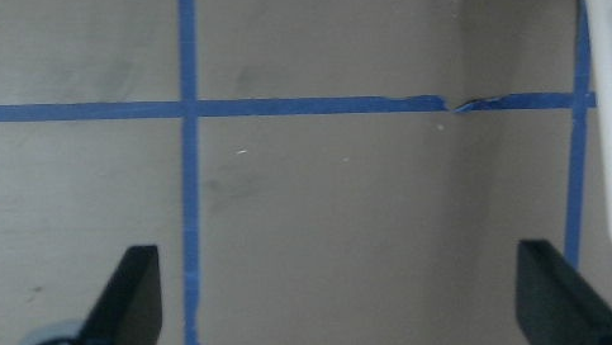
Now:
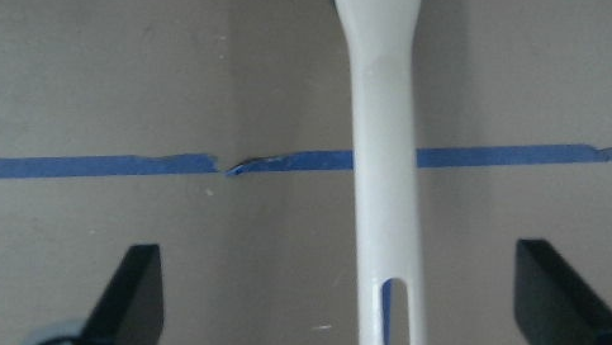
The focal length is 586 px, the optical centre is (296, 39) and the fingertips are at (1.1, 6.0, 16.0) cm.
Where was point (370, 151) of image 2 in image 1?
out of view
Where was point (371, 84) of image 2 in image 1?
out of view
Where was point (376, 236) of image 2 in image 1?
out of view
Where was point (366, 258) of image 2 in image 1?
out of view
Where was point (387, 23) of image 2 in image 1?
out of view
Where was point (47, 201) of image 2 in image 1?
[311, 133]
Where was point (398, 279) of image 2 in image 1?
out of view
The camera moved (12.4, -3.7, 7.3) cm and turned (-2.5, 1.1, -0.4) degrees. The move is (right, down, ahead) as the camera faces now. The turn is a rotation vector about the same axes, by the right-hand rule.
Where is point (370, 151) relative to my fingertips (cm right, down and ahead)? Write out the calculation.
In image 1: out of view, so can't triangulate
Depth by eye ≈ 22.2 cm
Right of the camera = (x - centre x) × depth / focal length = (370 - 296) × 22.2 / 586 = 2.8 cm
Down from the camera = (y - centre y) × depth / focal length = (151 - 39) × 22.2 / 586 = 4.2 cm
From the fingertips = (right, down, depth) - fingertips = (2.8, 4.2, 22.2) - (1.1, 6.0, 16.0) = (1.7, -1.8, 6.2) cm
Between the fingers? no
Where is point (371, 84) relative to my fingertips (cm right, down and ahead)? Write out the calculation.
In image 1: out of view, so can't triangulate
Depth by eye ≈ 22.6 cm
Right of the camera = (x - centre x) × depth / focal length = (371 - 296) × 22.6 / 586 = 2.9 cm
Down from the camera = (y - centre y) × depth / focal length = (84 - 39) × 22.6 / 586 = 1.7 cm
From the fingertips = (right, down, depth) - fingertips = (2.9, 1.7, 22.6) - (1.1, 6.0, 16.0) = (1.8, -4.3, 6.6) cm
Between the fingers? no
